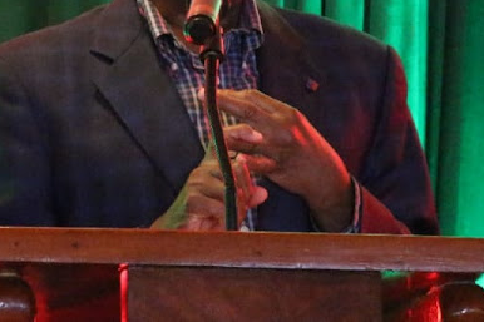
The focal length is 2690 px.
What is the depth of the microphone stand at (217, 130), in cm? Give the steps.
Edges: (210, 37), (229, 230)
Real span: about 22.4 cm
Span in the image = sqrt((229 - 210)^2 + (230 - 37)^2) = 194 px
Depth = focal length * real span / span in the image = 2690 * 22.4 / 194 = 310.6 cm
